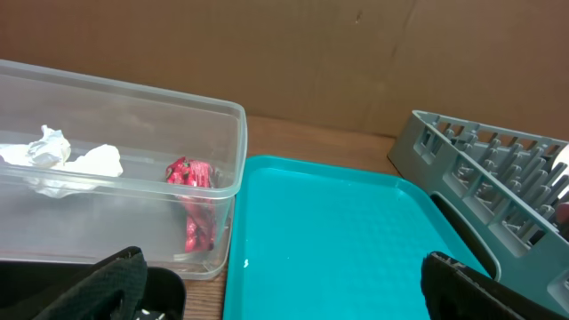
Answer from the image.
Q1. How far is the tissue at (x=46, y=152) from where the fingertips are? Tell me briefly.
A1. About 270 mm from the tissue at (x=46, y=152).

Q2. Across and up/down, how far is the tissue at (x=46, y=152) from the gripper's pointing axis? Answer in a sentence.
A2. You'd move 213 mm to the left and 34 mm down.

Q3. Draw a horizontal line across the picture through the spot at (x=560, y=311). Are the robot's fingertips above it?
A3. Yes.

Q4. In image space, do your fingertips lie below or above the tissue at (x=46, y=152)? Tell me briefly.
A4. In the photo, the fingertips are below the tissue at (x=46, y=152).

